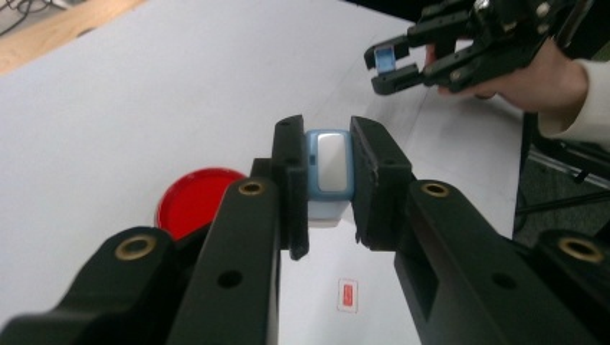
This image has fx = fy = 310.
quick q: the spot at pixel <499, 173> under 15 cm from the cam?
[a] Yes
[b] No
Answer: [b]
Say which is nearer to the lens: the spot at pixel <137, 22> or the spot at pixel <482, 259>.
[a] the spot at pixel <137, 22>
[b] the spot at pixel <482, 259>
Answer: [b]
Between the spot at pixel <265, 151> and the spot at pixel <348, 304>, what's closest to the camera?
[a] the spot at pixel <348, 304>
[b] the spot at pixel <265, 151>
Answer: [a]
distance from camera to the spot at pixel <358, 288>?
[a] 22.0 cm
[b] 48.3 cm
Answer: [a]
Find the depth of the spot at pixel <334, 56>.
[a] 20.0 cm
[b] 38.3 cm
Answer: [b]
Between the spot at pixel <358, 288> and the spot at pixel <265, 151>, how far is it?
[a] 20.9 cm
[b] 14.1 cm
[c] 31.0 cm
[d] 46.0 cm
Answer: [b]
